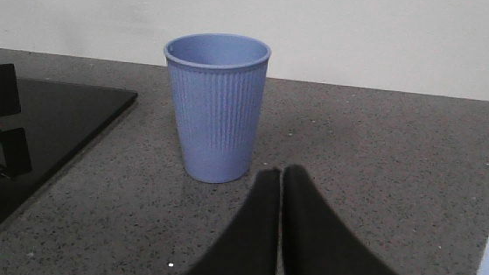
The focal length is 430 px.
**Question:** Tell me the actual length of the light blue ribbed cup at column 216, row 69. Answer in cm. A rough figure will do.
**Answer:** approximately 13 cm

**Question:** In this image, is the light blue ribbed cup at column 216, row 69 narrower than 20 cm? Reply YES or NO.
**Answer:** YES

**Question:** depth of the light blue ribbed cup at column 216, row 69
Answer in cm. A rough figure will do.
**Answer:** approximately 30 cm

